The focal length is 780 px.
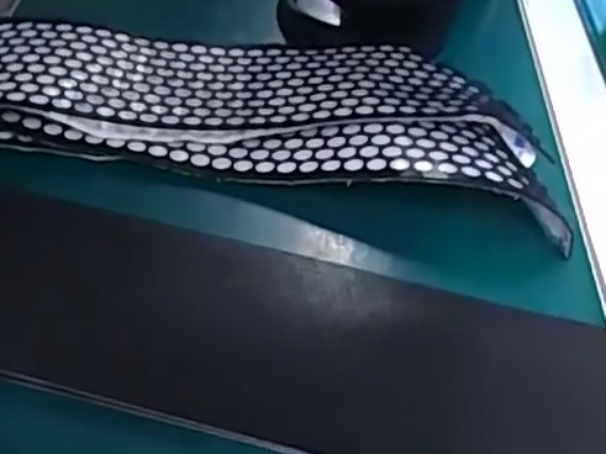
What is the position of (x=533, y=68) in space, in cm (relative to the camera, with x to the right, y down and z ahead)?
(14.5, -10.0, 50.0)

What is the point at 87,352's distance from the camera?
1.431 feet

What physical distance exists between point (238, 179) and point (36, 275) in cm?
12.0

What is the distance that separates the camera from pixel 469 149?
41.4 cm

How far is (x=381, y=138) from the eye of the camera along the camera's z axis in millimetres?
411

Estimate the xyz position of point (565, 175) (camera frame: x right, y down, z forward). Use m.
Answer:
(0.144, -0.028, 0.438)

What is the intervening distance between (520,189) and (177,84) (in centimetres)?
19.8

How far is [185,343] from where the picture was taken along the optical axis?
0.423 metres

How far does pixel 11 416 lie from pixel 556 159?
31.2cm

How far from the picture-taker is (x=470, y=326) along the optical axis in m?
0.382

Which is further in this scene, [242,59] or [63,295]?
[242,59]

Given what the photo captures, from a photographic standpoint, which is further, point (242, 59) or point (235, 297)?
point (242, 59)

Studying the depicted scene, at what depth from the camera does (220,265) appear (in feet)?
1.233

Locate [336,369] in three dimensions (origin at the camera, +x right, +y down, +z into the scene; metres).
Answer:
(0.018, 0.077, 0.423)

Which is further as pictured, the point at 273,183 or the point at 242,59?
the point at 242,59

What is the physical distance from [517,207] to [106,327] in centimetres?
22.7

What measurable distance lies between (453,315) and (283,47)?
19.7 cm

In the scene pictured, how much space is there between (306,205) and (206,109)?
0.082 m

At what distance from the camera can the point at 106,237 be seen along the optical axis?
14.94 inches

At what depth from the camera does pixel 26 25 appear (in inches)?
18.01

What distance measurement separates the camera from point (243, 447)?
300 millimetres
